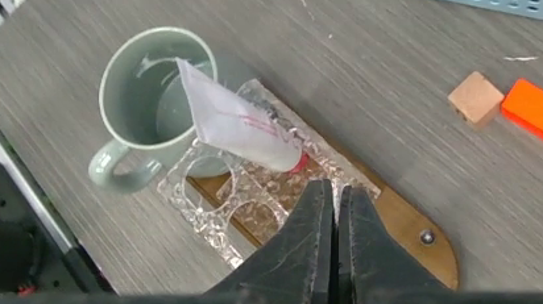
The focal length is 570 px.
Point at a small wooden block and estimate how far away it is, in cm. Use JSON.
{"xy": [473, 98], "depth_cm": 42.1}
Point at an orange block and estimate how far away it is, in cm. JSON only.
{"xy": [535, 109], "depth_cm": 41.2}
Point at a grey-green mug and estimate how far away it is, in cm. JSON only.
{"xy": [144, 104], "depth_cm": 45.1}
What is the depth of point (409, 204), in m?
0.417
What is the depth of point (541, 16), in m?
0.441
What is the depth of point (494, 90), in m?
0.419
